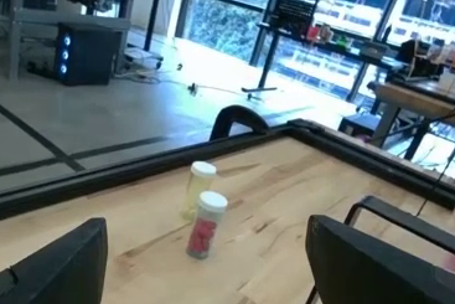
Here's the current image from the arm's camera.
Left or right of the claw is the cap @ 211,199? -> right
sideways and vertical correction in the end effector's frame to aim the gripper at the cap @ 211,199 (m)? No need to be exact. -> right: 0.03; down: 0.10
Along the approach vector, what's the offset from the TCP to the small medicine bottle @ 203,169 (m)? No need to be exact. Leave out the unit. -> 0.30
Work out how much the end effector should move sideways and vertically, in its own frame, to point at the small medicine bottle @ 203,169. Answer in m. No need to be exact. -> right: 0.02; down: 0.09
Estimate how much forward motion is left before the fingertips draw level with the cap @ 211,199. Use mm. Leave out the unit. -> 240
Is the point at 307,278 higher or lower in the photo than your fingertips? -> lower
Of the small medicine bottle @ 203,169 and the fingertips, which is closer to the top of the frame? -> the small medicine bottle @ 203,169
